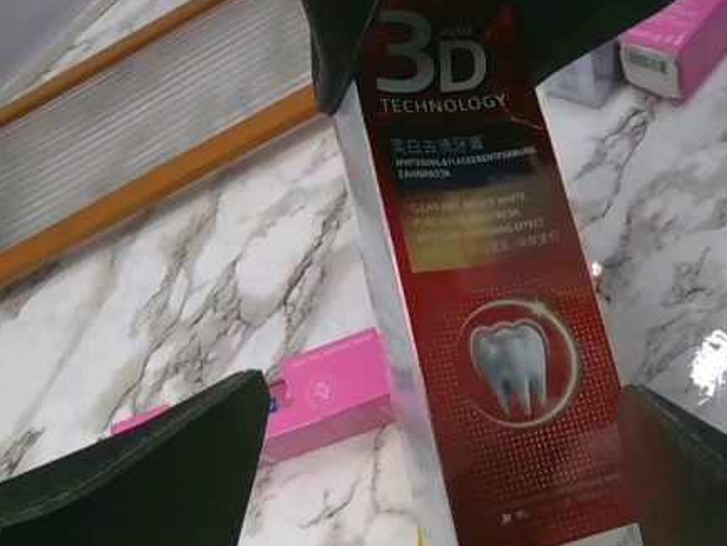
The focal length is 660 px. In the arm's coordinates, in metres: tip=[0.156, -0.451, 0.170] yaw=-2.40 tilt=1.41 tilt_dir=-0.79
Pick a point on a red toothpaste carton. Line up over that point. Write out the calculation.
Red toothpaste carton: at (503, 376)
Going straight down, the gripper lands at: (449, 422)
Gap right in the image ≈ 0.013 m
Gap up in the image ≈ 0.013 m
Image right, in the arm's axes = (cos(yaw), sin(yaw)) = (cos(-2.40), sin(-2.40)) = (-0.737, -0.675)
Image up, in the arm's axes = (-sin(yaw), cos(yaw)) = (0.675, -0.737)
Move = gap right * image right + gap up * image up = 0.013 * (-0.737, -0.675) + 0.013 * (0.675, -0.737) = (-0.001, -0.018) m
New position = tip + move = (0.156, -0.451) + (-0.001, -0.018) = (0.155, -0.469) m
Length of the move = sqrt((-0.001)^2 + (-0.018)^2) = 0.018 m
Lined up before the move (within 0.02 m)? 0.018 < 0.02, so yes
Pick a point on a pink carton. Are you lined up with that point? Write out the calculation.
Pink carton: at (329, 389)
Going straight down, the gripper lands at: (449, 422)
Gap right in the image ≈ -0.089 m
Gap up in the image ≈ 0.065 m
Image right, in the arm's axes = (cos(yaw), sin(yaw)) = (cos(-2.40), sin(-2.40)) = (-0.737, -0.675)
Image up, in the arm's axes = (-sin(yaw), cos(yaw)) = (0.675, -0.737)
Move = gap right * image right + gap up * image up = -0.089 * (-0.737, -0.675) + 0.065 * (0.675, -0.737) = (0.109, 0.012) m
New position = tip + move = (0.156, -0.451) + (0.109, 0.012) = (0.265, -0.439) m
Length of the move = sqrt(0.109^2 + 0.012^2) = 0.110 m
Lined up (within 0.02 m)? 0.110 >= 0.02, so no
